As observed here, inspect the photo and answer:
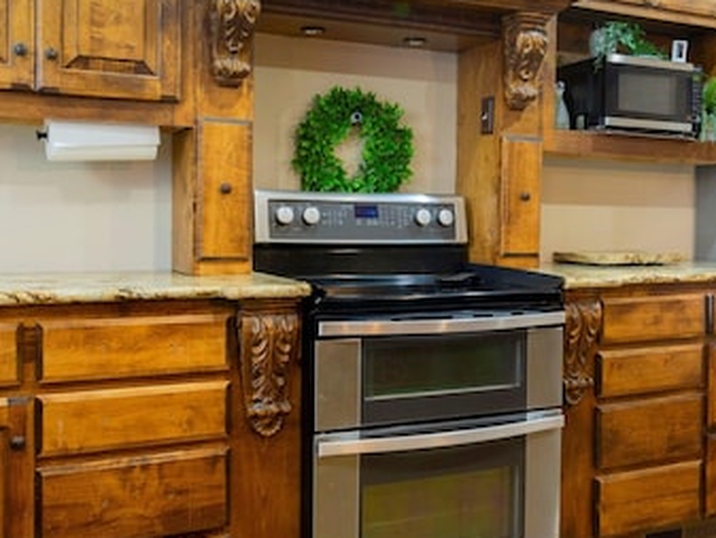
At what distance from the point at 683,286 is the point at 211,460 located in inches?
64.6

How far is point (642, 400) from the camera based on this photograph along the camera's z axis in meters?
2.73

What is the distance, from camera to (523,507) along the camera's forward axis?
2.44 m

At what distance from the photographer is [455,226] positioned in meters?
2.96

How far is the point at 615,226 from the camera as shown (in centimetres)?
345

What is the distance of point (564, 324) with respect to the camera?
8.17 feet

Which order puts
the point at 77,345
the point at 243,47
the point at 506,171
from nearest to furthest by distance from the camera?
the point at 77,345, the point at 243,47, the point at 506,171

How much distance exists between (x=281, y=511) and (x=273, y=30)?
4.94ft

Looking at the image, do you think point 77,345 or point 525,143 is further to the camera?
point 525,143

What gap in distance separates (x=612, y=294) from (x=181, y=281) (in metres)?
1.35

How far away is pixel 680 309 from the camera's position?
2768mm

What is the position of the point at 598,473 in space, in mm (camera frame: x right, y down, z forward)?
(774, 656, 2677)

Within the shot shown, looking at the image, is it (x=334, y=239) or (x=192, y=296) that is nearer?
(x=192, y=296)

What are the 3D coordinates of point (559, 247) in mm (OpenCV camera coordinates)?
(820, -87, 3350)

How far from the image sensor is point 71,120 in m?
2.33

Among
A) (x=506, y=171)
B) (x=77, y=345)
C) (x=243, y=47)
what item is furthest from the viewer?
(x=506, y=171)

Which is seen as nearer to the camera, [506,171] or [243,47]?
[243,47]

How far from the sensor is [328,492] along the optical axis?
220 centimetres

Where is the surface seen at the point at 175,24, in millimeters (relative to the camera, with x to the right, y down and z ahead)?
(-515, -693, 2383)

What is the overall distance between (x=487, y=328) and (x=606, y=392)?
0.60 meters

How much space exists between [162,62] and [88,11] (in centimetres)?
23

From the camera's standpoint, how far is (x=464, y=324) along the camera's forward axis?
7.48 ft

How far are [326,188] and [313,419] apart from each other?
2.94 feet
